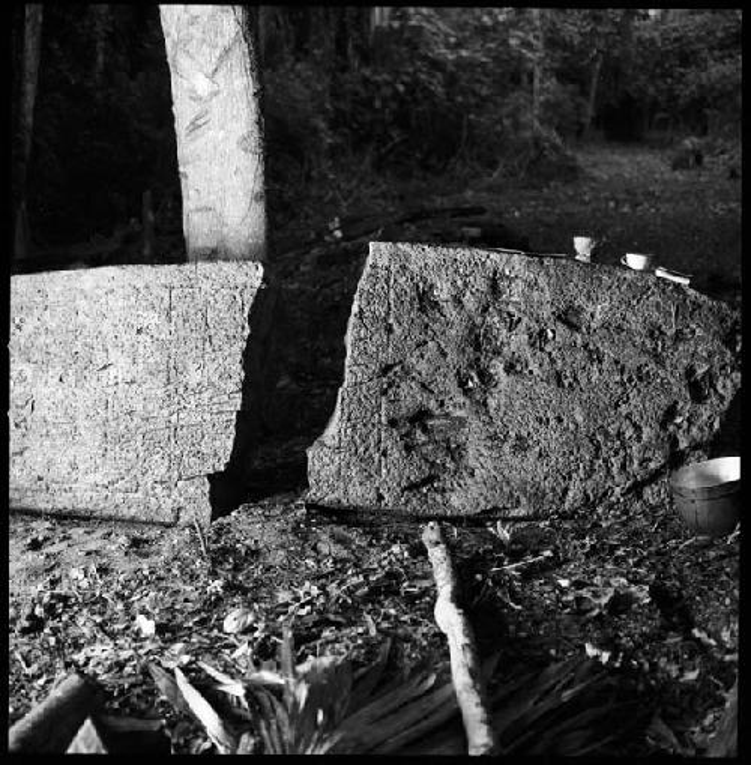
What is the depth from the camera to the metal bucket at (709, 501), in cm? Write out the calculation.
Edge pixels: (711, 458), (711, 537)
Real size across the line of sight ≈ 29.5 cm
Apparent size = 537 - 458 = 79 px
Focal length ≈ 890 px
Depth = focal length × real size / apparent size = 890 × 29.5 / 79 = 332.3 cm
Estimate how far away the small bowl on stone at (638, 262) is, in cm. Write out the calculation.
Edge pixels: (620, 259), (652, 264)
Real size across the line of sight ≈ 13.7 cm
Apparent size = √((652 - 620)² + (264 - 259)²) = 32 px
Depth = focal length × real size / apparent size = 890 × 13.7 / 32 = 381.0 cm
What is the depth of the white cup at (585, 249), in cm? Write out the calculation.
Edge pixels: (585, 235), (585, 262)
Real size across the line of sight ≈ 11.5 cm
Apparent size = 262 - 235 = 27 px
Depth = focal length × real size / apparent size = 890 × 11.5 / 27 = 379.1 cm
